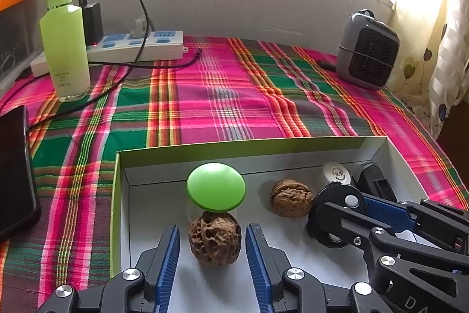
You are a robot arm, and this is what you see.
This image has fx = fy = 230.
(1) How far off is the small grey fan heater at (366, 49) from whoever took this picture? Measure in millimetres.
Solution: 277 millimetres
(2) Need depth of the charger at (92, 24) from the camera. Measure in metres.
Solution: 0.252 metres
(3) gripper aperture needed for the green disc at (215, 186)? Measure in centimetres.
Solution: 3.4 centimetres
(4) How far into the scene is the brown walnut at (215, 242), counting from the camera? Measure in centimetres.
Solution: 11.2 centimetres
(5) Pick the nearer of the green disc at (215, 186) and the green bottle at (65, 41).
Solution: The green disc
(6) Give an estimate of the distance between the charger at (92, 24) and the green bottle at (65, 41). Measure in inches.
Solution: 4.6 inches
